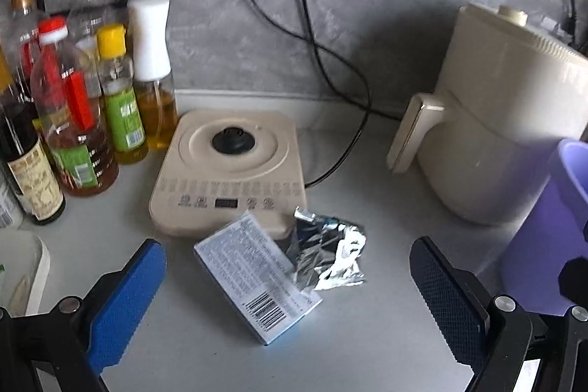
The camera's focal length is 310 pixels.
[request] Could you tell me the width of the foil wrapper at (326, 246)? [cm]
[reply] About 7.1 centimeters across.
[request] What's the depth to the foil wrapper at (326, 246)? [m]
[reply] Approximately 0.274 meters.
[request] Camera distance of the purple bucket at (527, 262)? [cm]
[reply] Around 23.5 centimeters.
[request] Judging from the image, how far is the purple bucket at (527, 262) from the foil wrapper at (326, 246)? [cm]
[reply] The distance is about 22.1 centimeters.
